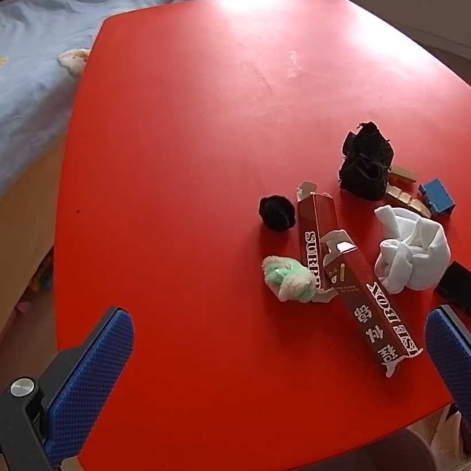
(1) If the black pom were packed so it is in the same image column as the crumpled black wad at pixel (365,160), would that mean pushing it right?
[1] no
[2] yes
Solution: 2
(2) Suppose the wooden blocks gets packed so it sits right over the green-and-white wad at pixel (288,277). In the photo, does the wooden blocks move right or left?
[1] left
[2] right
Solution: 1
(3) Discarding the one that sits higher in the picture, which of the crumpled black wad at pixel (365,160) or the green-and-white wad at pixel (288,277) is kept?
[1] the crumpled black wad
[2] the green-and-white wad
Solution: 2
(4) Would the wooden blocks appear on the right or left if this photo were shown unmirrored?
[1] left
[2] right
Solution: 2
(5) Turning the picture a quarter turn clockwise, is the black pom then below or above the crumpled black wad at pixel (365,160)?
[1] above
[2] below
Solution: 1
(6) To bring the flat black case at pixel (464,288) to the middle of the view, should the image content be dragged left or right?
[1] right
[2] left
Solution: 2
